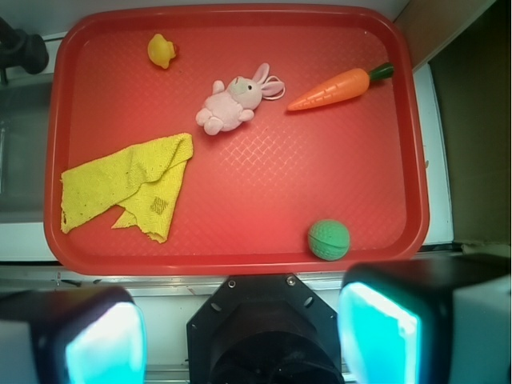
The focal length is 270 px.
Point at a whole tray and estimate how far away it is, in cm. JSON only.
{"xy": [240, 262], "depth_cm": 26.1}
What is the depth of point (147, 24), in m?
0.29
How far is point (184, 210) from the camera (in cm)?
27.7
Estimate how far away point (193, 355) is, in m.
0.26
